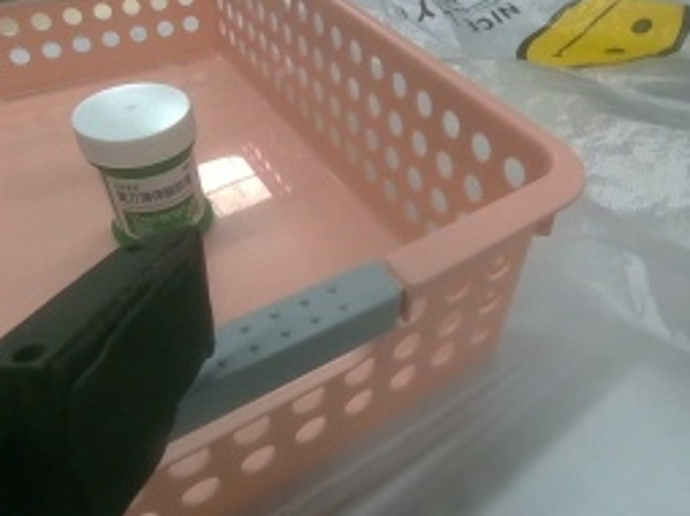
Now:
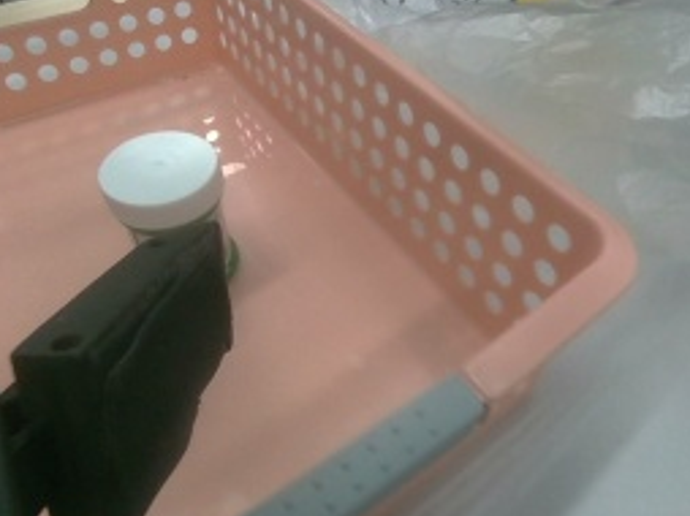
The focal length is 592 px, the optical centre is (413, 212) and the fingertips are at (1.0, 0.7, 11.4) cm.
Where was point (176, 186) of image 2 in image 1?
[146, 125]
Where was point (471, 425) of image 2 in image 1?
[389, 311]
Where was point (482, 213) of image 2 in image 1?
[445, 160]
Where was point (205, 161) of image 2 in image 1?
[178, 106]
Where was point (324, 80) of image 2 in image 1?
[307, 49]
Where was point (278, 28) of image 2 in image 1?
[268, 5]
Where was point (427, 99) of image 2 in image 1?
[396, 49]
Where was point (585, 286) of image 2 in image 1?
[527, 199]
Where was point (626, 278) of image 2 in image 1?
[570, 193]
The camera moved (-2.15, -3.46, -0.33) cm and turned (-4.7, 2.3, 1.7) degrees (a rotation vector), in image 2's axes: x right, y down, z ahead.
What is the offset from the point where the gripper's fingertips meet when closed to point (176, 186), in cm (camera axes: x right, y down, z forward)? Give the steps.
In image 1: (146, 125)
Lens distortion: small
With the camera's turn undone = (146, 125) rotated by (4.7, -2.3, -1.7) degrees = (109, 81)
Parallax in y = 81 - 186 = -105 px
Pixels from centre = 81 - 212 = -131 px
Depth = (focal length * move down - pixels from centre * move ahead) / parallax = (592 * (-3.46) - (-131) * (-0.33)) / (-105) = (-2048.32 - 43.23) / (-105) = -2091.55 / (-105) = 19.9 cm
Right of the camera = (x - centre x) * depth / focal length = (176 - 413) * 19.9 / 592 = -8.0 cm
Down from the camera = (y - centre y) * depth / focal length = (186 - 212) * 19.9 / 592 = -0.9 cm
From the fingertips = (right, down, depth) - fingertips = (-8.0, -0.9, 19.9) - (1.0, 0.7, 11.4) = (-9.0, -1.6, 8.5) cm
Would closing now pinch that exact spot? no
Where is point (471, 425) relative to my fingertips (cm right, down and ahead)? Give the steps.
In image 1: (389, 311)
Lens distortion: small
With the camera's turn undone = (389, 311) rotated by (4.7, -2.3, -1.7) degrees = (368, 263)
Parallax in y = 263 - 425 = -162 px
Pixels from centre = 263 - 212 = 51 px
Depth = (focal length * move down - pixels from centre * move ahead) / parallax = (592 * (-3.46) - 51 * (-0.33)) / (-162) = (-2048.32 - (-16.83)) / (-162) = -2031.49 / (-162) = 12.5 cm
Right of the camera = (x - centre x) * depth / focal length = (471 - 413) * 12.5 / 592 = 1.2 cm
Down from the camera = (y - centre y) * depth / focal length = (425 - 212) * 12.5 / 592 = 4.5 cm
From the fingertips = (right, down, depth) - fingertips = (1.2, 4.5, 12.5) - (1.0, 0.7, 11.4) = (0.2, 3.8, 1.1) cm
Would closing now pinch that exact spot? no
